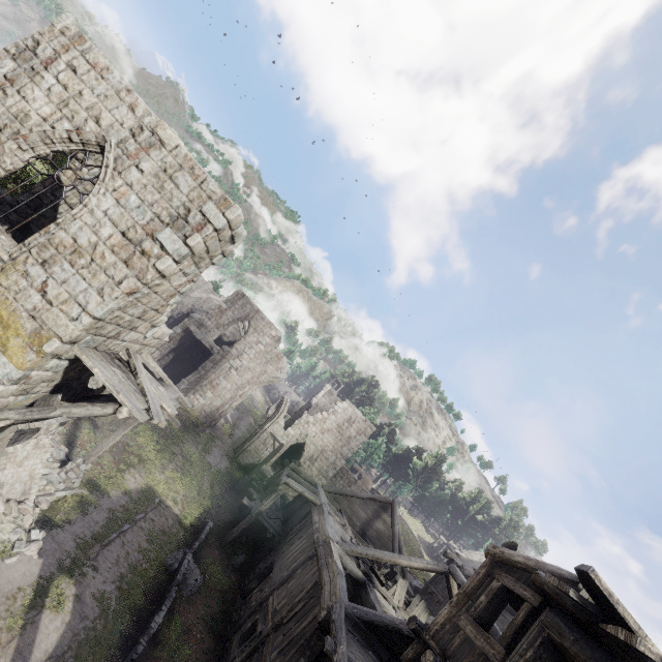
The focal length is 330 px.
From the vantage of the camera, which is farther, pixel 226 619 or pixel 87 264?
pixel 226 619

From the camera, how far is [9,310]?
6875 millimetres

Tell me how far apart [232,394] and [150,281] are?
963 inches

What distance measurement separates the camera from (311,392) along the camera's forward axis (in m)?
74.7

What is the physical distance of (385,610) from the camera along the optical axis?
46.6ft

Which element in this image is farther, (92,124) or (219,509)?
(219,509)

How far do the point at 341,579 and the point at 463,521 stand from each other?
78997 millimetres

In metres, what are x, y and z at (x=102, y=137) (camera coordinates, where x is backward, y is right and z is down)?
(-7.59, -5.23, -4.45)

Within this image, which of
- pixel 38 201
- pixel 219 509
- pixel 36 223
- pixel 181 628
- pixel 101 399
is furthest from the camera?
pixel 219 509

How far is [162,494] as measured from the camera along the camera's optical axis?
17.5m

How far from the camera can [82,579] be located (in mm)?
10727

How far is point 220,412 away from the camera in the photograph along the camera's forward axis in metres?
30.1

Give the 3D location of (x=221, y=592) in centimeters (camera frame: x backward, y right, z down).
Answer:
(-1581, -521, 1248)

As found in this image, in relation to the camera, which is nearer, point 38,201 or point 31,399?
point 31,399

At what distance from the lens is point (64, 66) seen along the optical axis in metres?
7.65

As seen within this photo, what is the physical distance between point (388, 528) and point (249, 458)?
13.4 m

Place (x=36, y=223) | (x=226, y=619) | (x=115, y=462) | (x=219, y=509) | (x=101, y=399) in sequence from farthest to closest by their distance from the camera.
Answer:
1. (x=219, y=509)
2. (x=115, y=462)
3. (x=226, y=619)
4. (x=36, y=223)
5. (x=101, y=399)

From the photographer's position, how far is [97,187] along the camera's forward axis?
295 inches

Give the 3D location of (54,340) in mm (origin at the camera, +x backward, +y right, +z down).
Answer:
(-6953, -5812, 206)

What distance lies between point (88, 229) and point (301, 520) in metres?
17.9

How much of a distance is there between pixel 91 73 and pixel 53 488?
44.4 feet

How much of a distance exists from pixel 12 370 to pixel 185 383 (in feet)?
62.9

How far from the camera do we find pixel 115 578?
11672 mm
